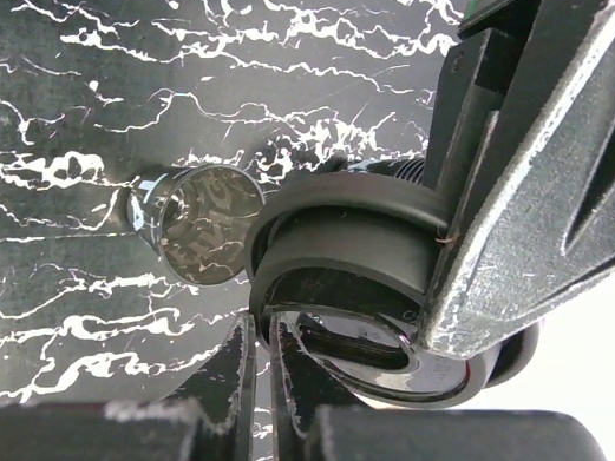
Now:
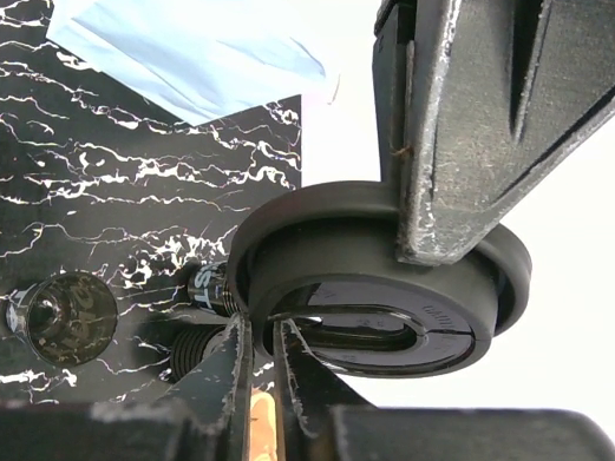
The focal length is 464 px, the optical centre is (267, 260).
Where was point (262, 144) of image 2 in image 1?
[442, 1]
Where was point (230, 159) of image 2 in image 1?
[401, 20]
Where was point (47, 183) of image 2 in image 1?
[180, 34]
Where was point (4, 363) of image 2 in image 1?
[122, 264]
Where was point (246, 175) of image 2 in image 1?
[415, 44]
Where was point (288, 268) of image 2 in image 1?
moved
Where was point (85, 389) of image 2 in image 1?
[207, 299]
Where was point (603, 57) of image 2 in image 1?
out of view
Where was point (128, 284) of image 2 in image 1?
[263, 178]
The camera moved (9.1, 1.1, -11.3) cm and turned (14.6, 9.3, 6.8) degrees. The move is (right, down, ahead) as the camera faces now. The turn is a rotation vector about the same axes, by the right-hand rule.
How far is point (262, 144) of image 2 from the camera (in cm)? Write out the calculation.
Match in image 1: (442, 1)
Lens distortion: small
Corrected for the turn = (442, 1) rotated by (-14.6, -9.3, -6.8) degrees = (327, 134)
Disparity in x = 327 - 262 = 65 px
Pixels from centre = 327 - 267 = 60 px
Depth = (focal length · move right - pixels from centre · move ahead) / disparity = (464 · 9.1 - 60 · (-11.3)) / 65 = (4222.4 - (-678)) / 65 = 4900.4 / 65 = 75.4 cm
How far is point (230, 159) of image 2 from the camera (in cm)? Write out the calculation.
Match in image 1: (401, 20)
Lens distortion: small
Corrected for the turn = (401, 20) rotated by (-14.6, -9.3, -6.8) degrees = (295, 151)
Disparity in x = 295 - 230 = 65 px
Pixels from centre = 295 - 267 = 28 px
Depth = (focal length · move right - pixels from centre · move ahead) / disparity = (464 · 9.1 - 28 · (-11.3)) / 65 = (4222.4 - (-316.4)) / 65 = 4538.8 / 65 = 69.8 cm
